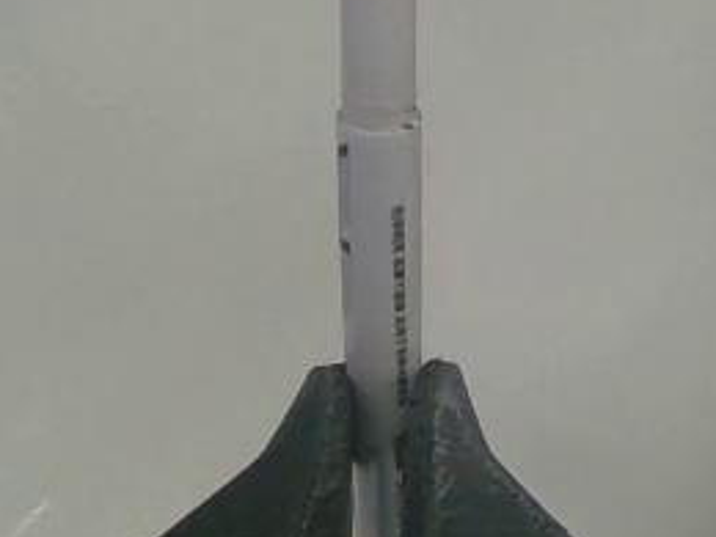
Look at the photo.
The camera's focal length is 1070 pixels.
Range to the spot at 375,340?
5.3 inches.
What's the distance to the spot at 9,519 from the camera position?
11.5 inches.
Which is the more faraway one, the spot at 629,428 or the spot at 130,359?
The spot at 629,428.
